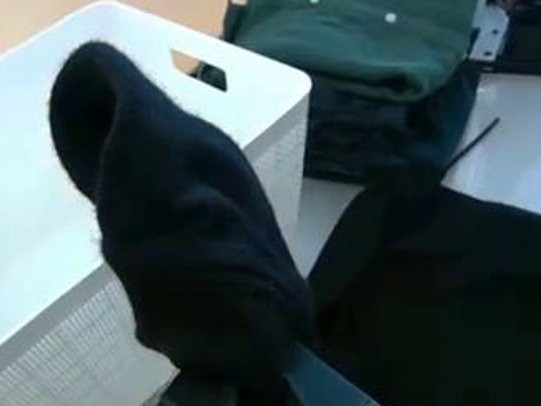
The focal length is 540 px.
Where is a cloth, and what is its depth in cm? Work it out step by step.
Position in the image: (365, 25)
Edge pixels: (228, 10), (469, 44)
Span in pixels = sqrt((469 - 228)**2 + (44 - 10)**2) = 243 px
True span ~ 23.5 cm
Distance = focal length * true span / span in pixels = 540 * 23.5 / 243 = 52.2 cm
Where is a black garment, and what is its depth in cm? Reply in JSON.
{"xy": [526, 333], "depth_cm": 45.7}
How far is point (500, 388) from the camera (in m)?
0.437
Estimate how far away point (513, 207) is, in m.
0.515
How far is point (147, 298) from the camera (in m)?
0.095
